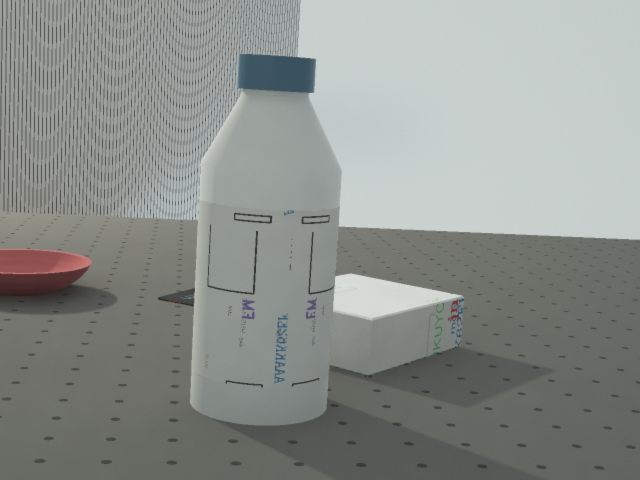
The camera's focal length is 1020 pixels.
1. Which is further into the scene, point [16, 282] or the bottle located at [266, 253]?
Point [16, 282].
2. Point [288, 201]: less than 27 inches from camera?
Yes.
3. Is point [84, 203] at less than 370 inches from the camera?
Yes.
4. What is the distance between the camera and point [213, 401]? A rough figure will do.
15 inches.
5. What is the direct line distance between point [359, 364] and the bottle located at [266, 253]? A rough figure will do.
4 inches.
